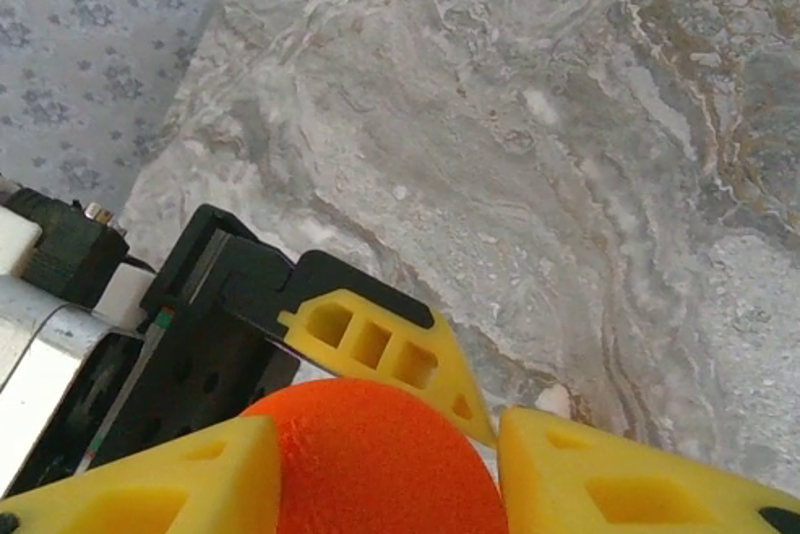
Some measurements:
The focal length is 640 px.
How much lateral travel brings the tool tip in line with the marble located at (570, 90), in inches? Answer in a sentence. The lateral move that lines the hand up with the marble located at (570, 90) is 4.6 in to the right.
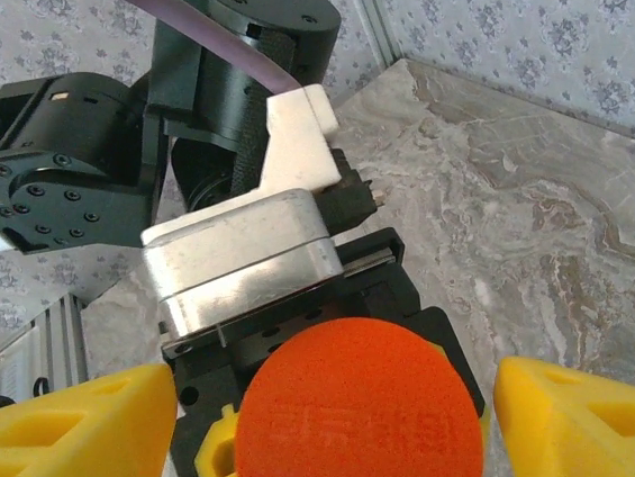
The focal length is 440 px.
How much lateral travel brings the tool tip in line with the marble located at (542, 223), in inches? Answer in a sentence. The lateral move that lines the hand up with the marble located at (542, 223) is 9.1 in to the right.
